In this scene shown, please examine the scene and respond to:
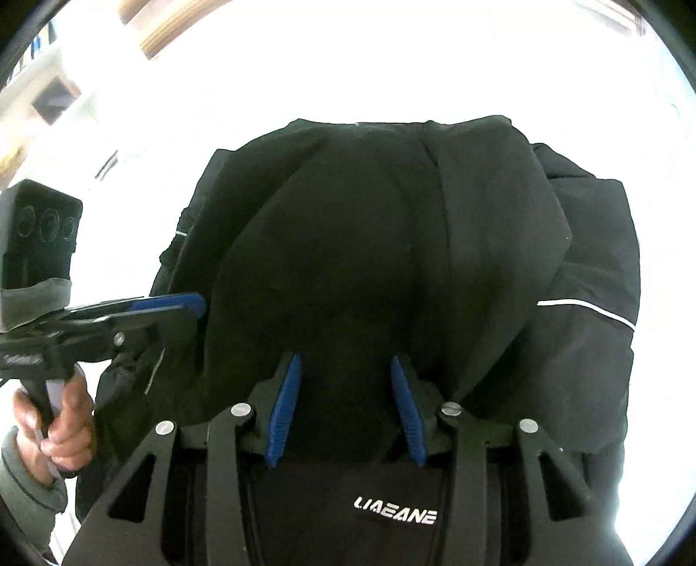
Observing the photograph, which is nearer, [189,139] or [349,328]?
[349,328]

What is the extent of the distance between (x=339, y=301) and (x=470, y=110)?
33.8cm

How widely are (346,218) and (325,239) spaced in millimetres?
16

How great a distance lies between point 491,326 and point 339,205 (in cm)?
9.8

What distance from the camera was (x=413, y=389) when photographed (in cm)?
8.8

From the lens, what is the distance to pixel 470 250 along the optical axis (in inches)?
4.64

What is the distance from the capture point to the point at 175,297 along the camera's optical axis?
127 mm

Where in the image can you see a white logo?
[393, 515]

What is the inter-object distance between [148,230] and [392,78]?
46.6 centimetres

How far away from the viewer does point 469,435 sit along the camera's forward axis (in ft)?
0.203

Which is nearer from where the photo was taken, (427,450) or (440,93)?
(427,450)

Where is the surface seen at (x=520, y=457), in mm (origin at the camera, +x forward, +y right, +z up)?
(50, 46, -43)

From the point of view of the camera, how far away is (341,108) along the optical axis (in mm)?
342

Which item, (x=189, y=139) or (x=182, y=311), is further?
(x=189, y=139)

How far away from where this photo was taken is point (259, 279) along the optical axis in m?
0.135

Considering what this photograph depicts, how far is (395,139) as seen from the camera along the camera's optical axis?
0.151 meters

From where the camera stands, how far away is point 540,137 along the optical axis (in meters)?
0.230

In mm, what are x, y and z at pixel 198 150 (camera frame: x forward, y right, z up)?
(392, -280, 268)

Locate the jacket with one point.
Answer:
(391, 243)
